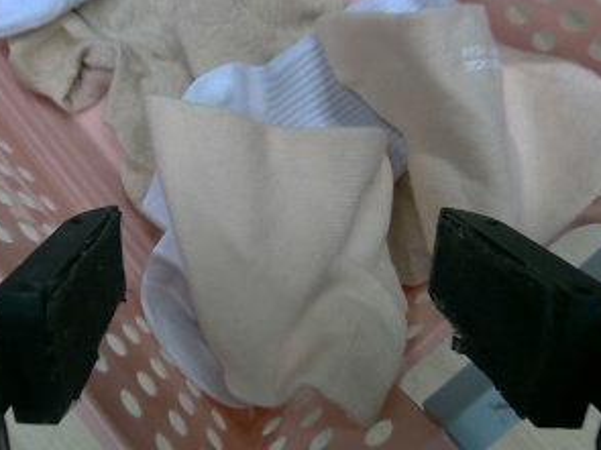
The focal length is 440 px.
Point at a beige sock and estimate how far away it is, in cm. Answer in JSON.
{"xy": [278, 190], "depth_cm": 13.7}
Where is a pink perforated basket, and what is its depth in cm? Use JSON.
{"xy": [9, 163], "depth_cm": 16.6}
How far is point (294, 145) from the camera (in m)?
0.14
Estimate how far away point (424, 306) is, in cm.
16.0
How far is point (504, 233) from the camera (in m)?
0.08
